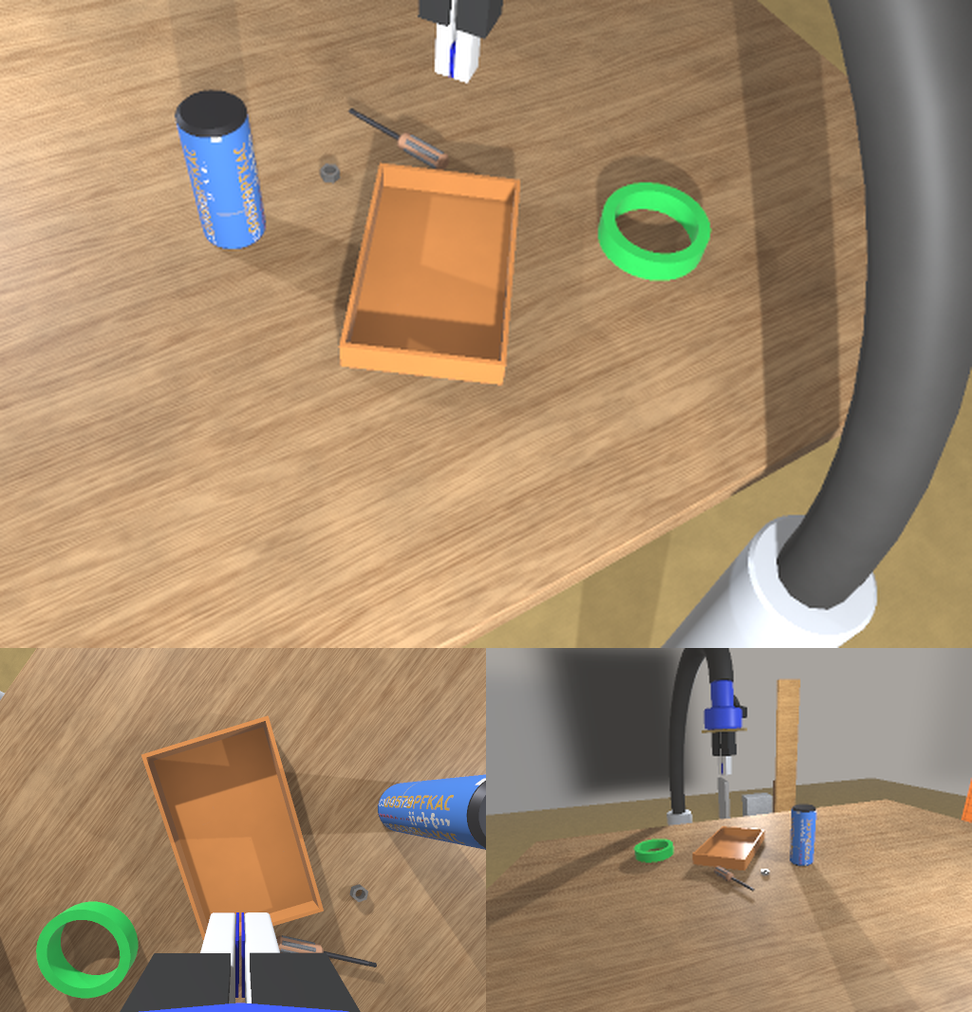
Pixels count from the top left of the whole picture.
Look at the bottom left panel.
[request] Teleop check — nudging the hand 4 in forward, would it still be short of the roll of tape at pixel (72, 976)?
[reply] Yep.
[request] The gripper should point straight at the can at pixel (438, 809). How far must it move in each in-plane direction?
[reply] To line the gripper up with the can at pixel (438, 809), it should move 5.9 in to the right and 2.1 in up.
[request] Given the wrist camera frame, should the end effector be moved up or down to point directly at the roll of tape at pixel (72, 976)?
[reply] To point straight at the roll of tape at pixel (72, 976), the robot's hand shifts in its camera picture down.
